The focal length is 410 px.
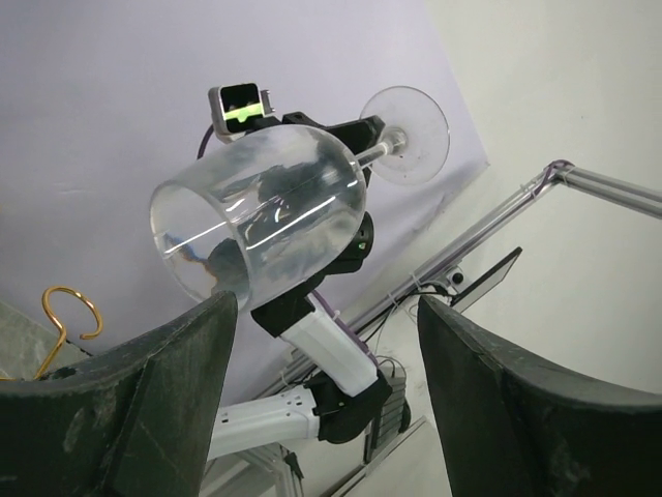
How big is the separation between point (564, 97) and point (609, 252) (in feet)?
1.951

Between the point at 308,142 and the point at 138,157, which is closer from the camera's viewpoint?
the point at 308,142

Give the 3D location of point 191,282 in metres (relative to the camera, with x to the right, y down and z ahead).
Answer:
(-0.059, 0.013, 0.174)

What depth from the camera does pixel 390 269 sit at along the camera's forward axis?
37.72 inches

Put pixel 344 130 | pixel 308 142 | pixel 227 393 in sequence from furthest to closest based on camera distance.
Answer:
pixel 227 393, pixel 344 130, pixel 308 142

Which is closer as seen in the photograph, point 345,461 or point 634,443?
point 634,443

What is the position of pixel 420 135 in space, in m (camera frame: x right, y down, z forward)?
(0.059, -0.076, 0.265)

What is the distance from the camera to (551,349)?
139.4 centimetres

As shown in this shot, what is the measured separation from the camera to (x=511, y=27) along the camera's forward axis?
0.810 metres

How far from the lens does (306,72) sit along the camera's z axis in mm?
692

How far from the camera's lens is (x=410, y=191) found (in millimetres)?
878

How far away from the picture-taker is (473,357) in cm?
9.8

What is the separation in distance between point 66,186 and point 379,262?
2.032ft

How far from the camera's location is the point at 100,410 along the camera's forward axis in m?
0.068

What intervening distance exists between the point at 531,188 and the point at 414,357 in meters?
0.603

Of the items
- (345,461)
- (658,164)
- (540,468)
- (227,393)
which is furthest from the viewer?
(345,461)

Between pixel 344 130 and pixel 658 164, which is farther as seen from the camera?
pixel 658 164

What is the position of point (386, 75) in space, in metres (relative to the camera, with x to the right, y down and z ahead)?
(0.104, -0.325, 0.744)

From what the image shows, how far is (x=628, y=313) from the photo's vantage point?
145.7 centimetres

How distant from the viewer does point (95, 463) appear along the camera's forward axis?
0.068 m

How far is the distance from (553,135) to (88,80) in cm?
97.7

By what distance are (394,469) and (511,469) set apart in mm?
1553

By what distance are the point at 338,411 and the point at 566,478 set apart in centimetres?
53.9
